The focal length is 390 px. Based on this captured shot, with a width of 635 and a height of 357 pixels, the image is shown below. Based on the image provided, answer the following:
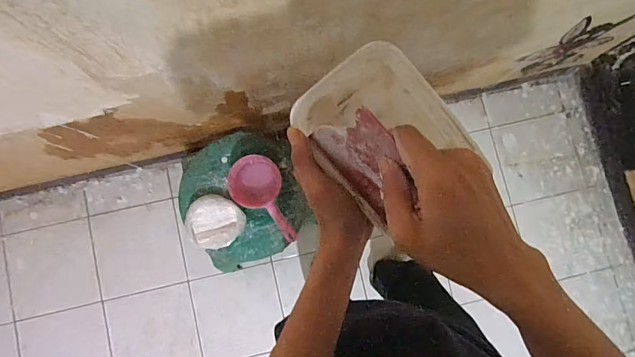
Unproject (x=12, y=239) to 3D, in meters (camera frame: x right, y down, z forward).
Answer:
(-1.081, 0.215, 1.378)

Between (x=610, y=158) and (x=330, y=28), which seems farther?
(x=610, y=158)

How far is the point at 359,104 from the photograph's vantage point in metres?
0.390

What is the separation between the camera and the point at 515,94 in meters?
1.520

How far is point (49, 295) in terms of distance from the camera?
1372 millimetres

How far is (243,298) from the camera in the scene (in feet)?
4.593

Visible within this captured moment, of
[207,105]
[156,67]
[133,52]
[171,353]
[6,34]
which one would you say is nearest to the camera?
[6,34]

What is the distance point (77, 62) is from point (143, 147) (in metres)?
0.627

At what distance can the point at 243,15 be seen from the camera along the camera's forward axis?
0.600 metres

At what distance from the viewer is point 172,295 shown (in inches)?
54.84

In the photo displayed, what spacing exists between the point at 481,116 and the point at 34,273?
5.728ft

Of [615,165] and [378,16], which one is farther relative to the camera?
[615,165]

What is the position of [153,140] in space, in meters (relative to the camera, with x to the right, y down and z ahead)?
(-0.493, -0.114, 1.166)

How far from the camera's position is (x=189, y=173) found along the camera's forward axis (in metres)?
1.163

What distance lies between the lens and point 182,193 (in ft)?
3.828

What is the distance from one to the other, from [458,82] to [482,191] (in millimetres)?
1169

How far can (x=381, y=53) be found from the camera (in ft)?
1.202

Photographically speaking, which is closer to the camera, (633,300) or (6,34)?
(6,34)

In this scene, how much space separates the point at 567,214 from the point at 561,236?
92 millimetres

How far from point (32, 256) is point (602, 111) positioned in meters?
2.136

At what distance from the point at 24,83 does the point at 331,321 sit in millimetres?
663

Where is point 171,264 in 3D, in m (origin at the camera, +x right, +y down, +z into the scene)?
(-0.527, 0.309, 1.401)

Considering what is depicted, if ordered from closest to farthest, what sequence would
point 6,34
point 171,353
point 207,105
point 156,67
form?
point 6,34 → point 156,67 → point 207,105 → point 171,353
